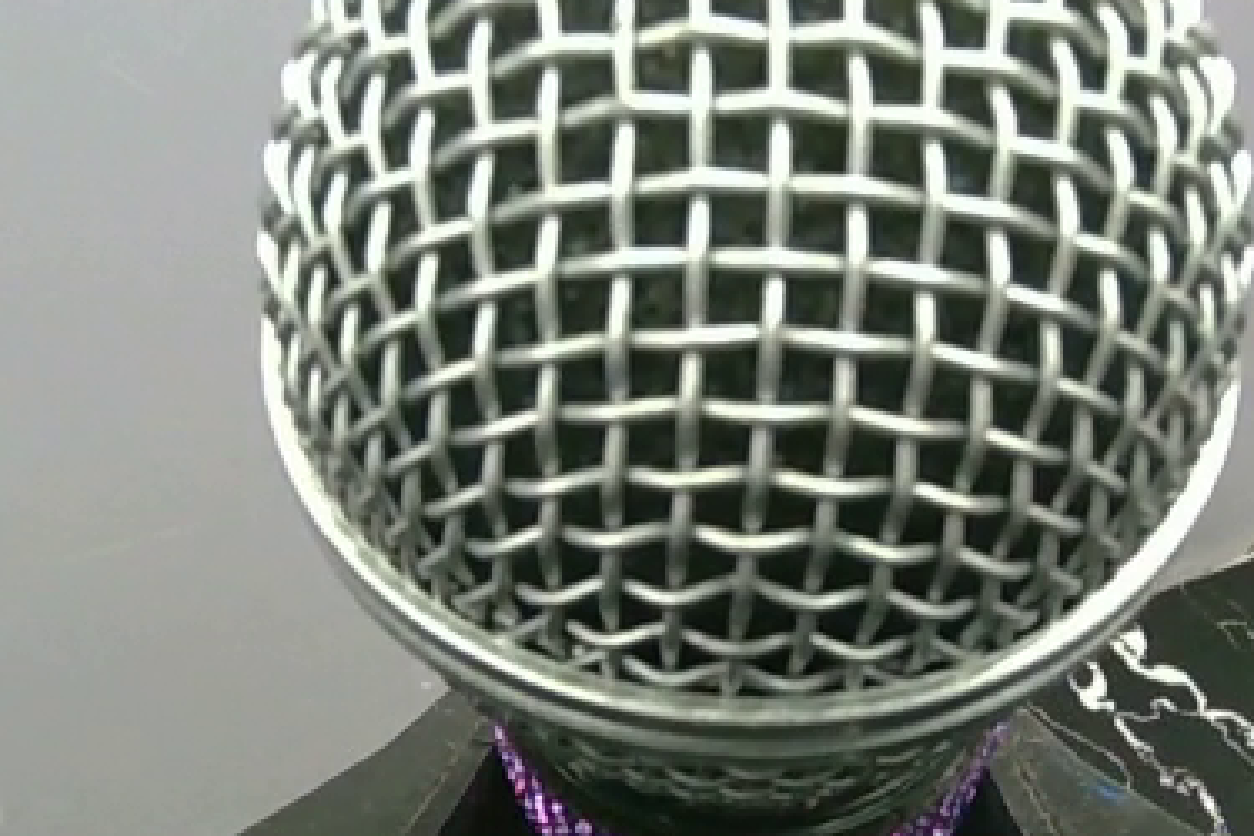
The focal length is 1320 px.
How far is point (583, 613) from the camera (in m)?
0.066
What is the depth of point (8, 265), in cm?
34.0
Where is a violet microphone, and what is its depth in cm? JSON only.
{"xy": [757, 242], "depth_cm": 5.7}
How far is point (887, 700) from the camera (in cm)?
6.7
